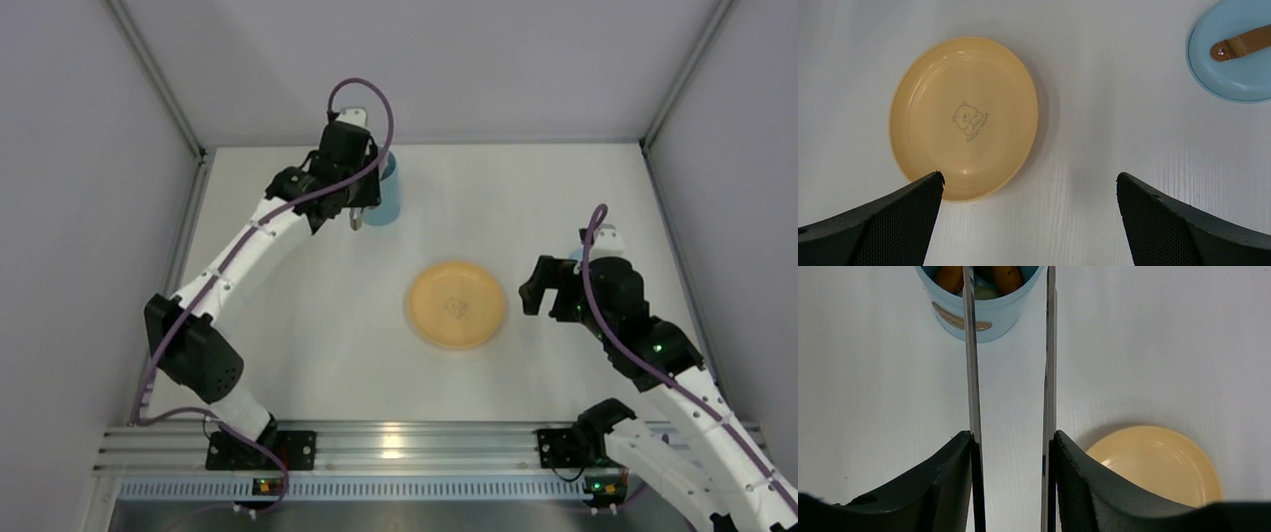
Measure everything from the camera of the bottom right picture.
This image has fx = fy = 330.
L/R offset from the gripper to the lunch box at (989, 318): Left: 20mm
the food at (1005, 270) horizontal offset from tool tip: Left: 8mm
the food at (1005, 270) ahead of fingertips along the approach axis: 244mm
